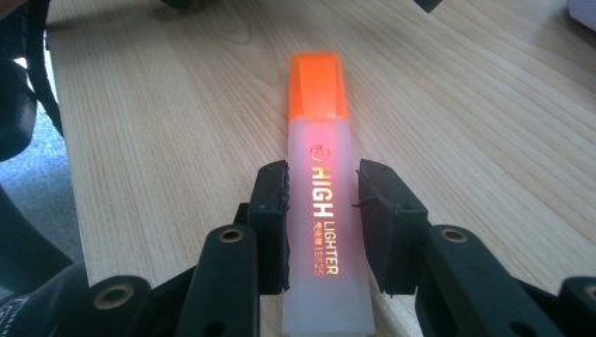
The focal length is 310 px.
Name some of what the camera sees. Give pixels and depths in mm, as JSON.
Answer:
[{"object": "orange highlighter", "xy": [319, 106], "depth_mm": 107}]

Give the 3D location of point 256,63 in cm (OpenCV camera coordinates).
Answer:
(-2.1, -5.5, 15.8)

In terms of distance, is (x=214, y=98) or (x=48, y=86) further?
(x=48, y=86)

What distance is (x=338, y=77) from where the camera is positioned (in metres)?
0.130

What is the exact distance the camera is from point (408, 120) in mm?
133

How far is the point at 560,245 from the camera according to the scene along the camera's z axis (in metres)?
0.103

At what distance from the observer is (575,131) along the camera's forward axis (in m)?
0.126

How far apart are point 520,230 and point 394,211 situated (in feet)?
0.220

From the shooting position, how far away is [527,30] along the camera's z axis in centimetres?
16.0

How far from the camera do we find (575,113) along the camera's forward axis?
13.1 centimetres

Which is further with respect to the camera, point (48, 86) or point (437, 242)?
point (48, 86)

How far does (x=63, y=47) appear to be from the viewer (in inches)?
6.87

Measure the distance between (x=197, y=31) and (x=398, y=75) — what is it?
4.53 inches

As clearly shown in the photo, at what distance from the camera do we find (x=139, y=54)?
167 mm

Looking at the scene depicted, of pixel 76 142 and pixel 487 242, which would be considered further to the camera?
pixel 76 142

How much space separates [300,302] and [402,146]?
8.0 centimetres

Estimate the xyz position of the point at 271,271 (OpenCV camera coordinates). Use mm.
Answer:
(-6, 25, 75)

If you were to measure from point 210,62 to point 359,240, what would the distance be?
0.125 m
